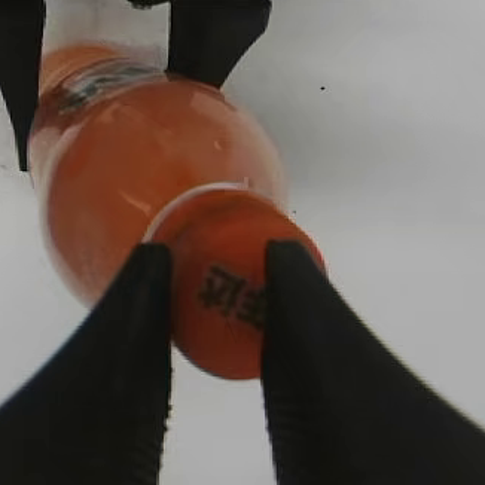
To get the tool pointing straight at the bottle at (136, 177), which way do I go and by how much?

Left 1.6 cm, up 0.9 cm

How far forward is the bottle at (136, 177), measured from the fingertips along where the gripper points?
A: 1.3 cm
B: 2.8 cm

B

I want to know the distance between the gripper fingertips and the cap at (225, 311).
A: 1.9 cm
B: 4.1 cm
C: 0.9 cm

C

